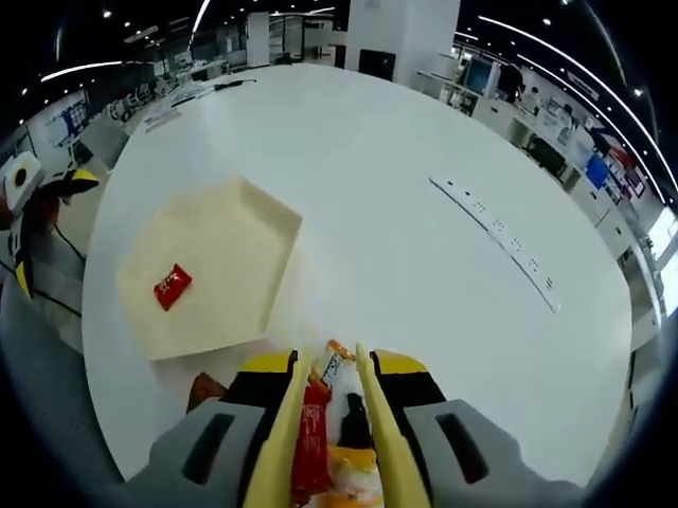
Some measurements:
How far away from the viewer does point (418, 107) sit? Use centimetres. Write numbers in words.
fifty-nine centimetres
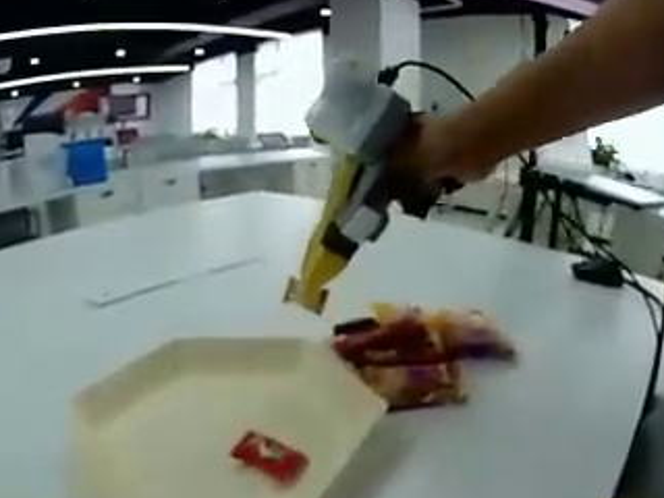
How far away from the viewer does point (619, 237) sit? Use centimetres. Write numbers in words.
two hundred sixty-seven centimetres
